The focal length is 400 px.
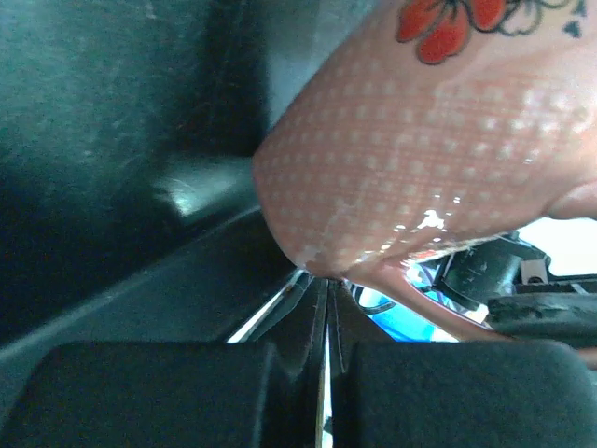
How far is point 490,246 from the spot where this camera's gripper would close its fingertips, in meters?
0.273

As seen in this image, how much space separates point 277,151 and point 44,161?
56mm

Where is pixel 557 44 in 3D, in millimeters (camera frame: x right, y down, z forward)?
(52, -36, 76)

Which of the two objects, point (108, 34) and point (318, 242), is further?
point (318, 242)

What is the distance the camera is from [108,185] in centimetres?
8.9

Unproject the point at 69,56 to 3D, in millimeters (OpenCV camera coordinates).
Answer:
(-38, -28, 71)

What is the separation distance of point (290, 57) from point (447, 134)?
0.068m

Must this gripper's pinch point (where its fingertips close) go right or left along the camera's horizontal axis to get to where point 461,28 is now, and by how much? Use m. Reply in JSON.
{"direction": "right", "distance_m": 0.023}

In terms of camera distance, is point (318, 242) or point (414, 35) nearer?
point (414, 35)

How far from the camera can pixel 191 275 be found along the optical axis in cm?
11.5

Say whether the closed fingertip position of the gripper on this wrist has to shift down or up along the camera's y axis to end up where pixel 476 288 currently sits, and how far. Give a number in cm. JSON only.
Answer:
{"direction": "down", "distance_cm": 4.1}

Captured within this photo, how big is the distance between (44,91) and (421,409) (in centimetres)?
7.4

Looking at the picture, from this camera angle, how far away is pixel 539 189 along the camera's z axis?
0.086 metres

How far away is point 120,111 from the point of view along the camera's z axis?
0.084 meters

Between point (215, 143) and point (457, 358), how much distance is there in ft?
0.320

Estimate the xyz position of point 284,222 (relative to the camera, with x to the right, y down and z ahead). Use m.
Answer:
(-0.004, 0.000, 0.115)

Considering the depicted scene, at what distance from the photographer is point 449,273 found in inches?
15.28

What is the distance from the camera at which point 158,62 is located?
0.288ft

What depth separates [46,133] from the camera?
0.239ft

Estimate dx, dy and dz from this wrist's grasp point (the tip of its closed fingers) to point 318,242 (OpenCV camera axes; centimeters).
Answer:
(-0.6, -1.5, -3.6)

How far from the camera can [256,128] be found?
0.435 feet

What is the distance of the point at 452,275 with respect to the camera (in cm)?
38.3

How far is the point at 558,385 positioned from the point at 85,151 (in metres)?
0.084

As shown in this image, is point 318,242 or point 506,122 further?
point 318,242

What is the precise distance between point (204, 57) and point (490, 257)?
0.338 metres
